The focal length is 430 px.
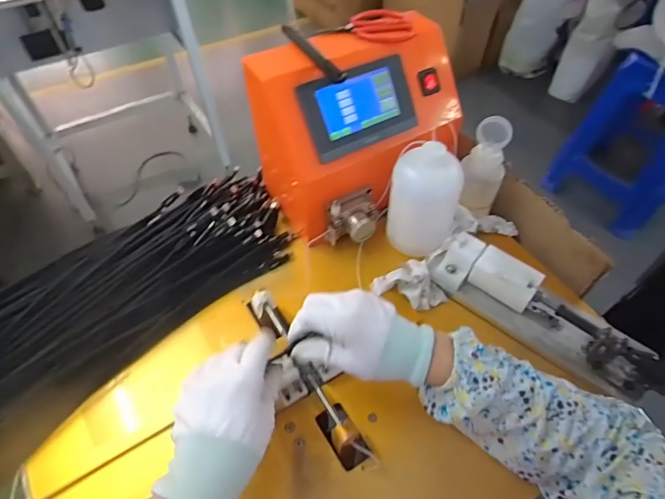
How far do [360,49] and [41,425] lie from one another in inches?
19.46

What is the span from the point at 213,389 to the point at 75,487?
184mm

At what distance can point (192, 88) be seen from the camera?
1.592m

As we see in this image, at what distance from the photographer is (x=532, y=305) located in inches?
18.76

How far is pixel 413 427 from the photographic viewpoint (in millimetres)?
421

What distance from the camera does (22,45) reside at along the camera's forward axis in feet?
3.952

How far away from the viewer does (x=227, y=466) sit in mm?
314

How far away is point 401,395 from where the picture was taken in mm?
435

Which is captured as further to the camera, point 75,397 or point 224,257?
point 224,257

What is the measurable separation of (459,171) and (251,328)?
0.956ft

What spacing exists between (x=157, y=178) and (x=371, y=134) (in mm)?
1405

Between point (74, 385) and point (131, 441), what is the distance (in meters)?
0.080

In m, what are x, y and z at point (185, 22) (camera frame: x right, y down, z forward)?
(-0.404, -0.629, 1.227)

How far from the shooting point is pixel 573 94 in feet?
6.321

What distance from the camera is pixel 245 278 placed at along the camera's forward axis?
0.530 m

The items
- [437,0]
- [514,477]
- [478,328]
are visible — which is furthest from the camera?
[437,0]

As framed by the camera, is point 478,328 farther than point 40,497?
Yes

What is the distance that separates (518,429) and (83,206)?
4.912ft

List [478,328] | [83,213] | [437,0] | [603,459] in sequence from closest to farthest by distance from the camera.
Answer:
[603,459] → [478,328] → [83,213] → [437,0]

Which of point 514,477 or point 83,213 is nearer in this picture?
point 514,477

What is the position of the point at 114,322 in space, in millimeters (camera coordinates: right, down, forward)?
(-228, 77, 472)

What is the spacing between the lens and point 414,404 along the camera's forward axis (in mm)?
431

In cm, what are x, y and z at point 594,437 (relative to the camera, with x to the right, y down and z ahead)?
(21.4, 15.3, 33.9)
